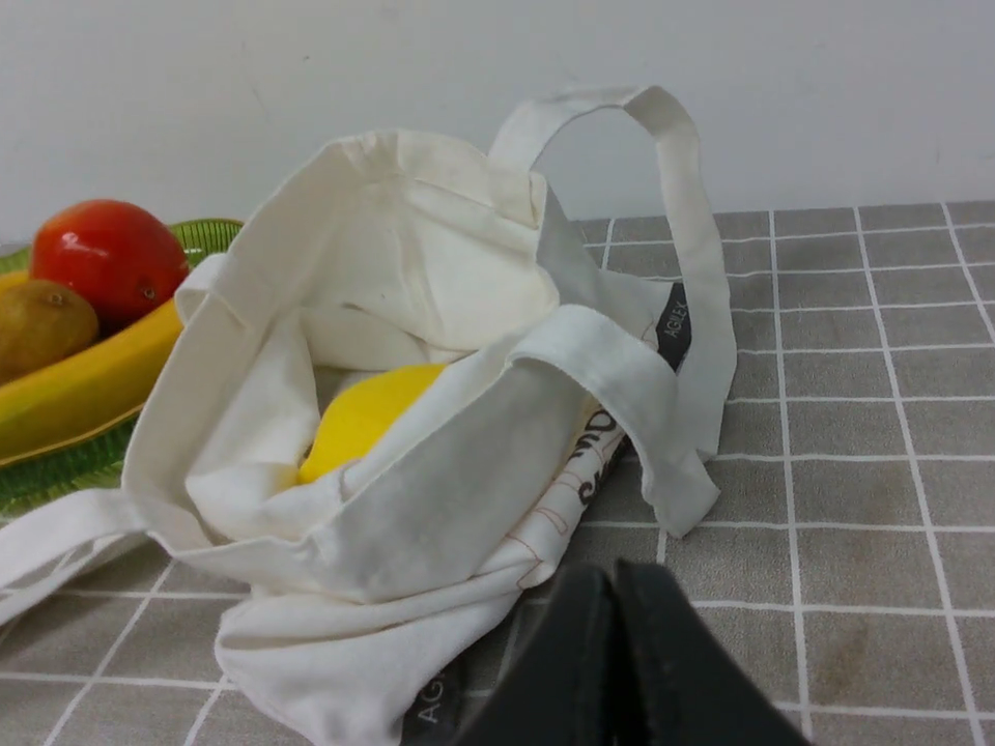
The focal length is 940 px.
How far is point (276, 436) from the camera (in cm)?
36.9
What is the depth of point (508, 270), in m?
0.44
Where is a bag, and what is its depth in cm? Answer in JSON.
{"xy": [408, 260], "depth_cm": 45.9}
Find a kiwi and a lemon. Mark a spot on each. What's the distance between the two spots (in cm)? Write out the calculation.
Kiwi: at (39, 322), depth ~ 44.3 cm
Lemon: at (367, 407), depth ~ 33.2 cm
Offset across the image ~ 18.2 cm
Depth offset = 44.3 - 33.2 = 11.1 cm
Distance = sqrt(offset across the image**2 + depth offset**2) = sqrt(18.2**2 + 11.1**2) = 21.3 cm
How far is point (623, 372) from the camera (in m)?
0.29
